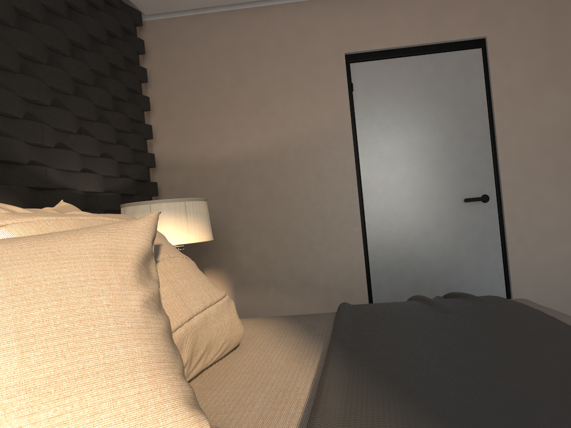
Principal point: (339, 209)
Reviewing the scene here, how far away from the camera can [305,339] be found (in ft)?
4.41

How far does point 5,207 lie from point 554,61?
131 inches

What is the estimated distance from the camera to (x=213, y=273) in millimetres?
3558

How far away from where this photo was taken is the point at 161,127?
11.8 ft

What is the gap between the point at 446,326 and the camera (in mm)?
1273

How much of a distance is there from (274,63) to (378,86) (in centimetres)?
77

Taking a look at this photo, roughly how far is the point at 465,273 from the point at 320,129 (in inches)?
57.2

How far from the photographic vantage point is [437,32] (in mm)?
3449

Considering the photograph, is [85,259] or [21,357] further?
[85,259]

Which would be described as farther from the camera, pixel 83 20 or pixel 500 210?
pixel 500 210

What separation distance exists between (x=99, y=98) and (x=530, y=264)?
2.93 m

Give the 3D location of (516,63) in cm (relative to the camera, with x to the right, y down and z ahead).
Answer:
(123, -101, 341)

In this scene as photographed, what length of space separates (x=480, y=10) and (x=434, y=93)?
644 mm

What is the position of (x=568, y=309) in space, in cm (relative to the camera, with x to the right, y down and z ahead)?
(158, 69, 338)

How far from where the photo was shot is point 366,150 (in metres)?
3.54

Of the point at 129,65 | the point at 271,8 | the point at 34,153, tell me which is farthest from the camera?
the point at 271,8

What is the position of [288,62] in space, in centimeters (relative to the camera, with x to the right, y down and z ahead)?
(-37, -106, 352)

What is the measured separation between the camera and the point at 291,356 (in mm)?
1188

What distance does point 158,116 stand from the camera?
3590 mm

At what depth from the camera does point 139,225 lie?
874 millimetres

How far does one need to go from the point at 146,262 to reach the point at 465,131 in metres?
2.99

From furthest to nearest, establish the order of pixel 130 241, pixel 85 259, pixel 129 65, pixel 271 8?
pixel 271 8 → pixel 129 65 → pixel 130 241 → pixel 85 259

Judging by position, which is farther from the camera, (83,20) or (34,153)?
(83,20)
